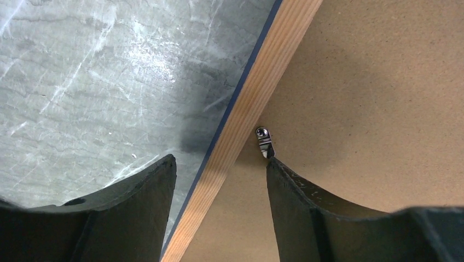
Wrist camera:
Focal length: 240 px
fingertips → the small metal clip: 3.0 centimetres
